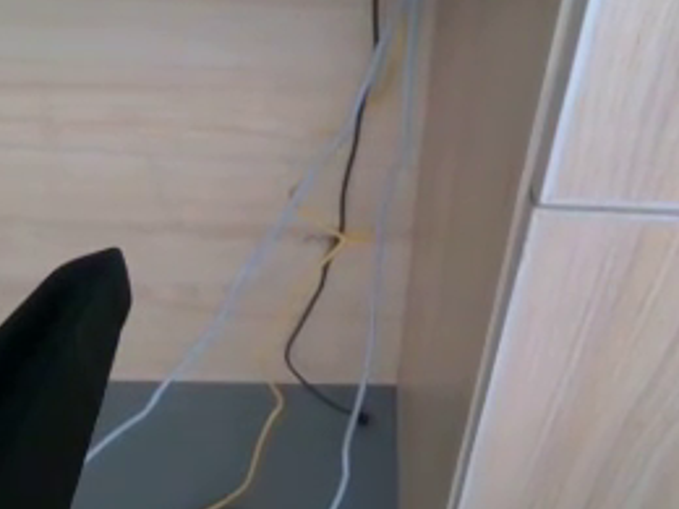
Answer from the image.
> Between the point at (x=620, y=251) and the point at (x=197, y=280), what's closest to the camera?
The point at (x=620, y=251)
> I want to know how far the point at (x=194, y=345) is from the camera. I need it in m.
1.270 m
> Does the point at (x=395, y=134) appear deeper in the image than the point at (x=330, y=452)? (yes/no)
No
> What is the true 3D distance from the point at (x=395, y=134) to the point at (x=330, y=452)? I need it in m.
0.497 m
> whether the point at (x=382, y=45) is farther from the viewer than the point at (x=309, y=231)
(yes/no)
No
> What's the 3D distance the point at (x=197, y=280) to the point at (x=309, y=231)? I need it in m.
0.180 m
